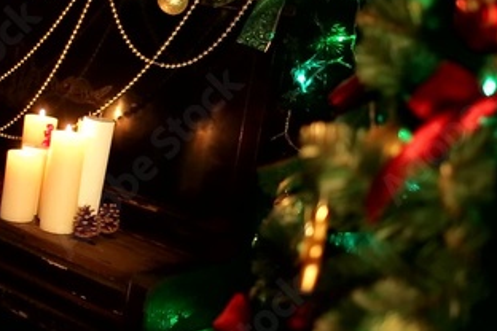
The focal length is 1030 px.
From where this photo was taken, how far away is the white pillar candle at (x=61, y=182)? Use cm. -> 156.6cm
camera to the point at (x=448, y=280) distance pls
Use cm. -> 107.6cm
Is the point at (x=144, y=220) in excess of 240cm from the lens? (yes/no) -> no
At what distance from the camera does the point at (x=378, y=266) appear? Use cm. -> 111.5cm
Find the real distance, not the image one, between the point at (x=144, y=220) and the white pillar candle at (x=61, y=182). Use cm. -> 15.4cm
